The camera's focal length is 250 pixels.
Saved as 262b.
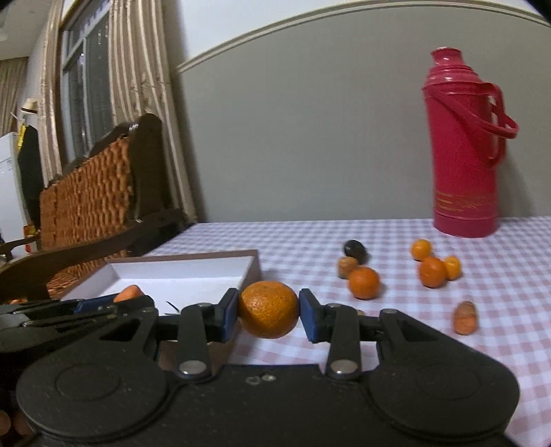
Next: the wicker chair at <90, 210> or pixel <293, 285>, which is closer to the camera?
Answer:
pixel <293, 285>
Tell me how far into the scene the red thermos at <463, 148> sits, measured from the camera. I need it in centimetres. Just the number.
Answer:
33
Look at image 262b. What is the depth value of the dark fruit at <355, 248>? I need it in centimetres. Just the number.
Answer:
37
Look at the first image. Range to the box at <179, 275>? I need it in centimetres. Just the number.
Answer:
42
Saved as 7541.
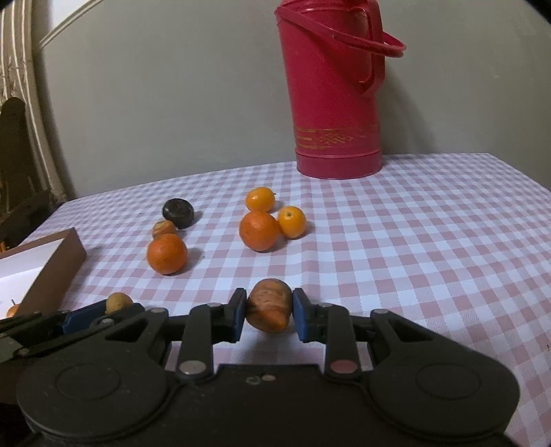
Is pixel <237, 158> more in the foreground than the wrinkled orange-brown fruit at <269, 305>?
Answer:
nope
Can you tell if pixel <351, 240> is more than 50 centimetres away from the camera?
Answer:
nope
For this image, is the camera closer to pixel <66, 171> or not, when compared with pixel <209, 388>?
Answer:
nope
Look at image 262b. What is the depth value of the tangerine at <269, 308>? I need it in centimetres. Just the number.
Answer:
12
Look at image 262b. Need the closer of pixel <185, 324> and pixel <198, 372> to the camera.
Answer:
pixel <198, 372>
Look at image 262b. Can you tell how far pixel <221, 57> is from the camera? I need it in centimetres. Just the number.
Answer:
62
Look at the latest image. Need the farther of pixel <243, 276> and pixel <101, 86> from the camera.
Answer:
pixel <101, 86>
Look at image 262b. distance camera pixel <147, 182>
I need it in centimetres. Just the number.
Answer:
72
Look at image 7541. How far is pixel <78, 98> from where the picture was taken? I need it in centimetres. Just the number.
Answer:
46
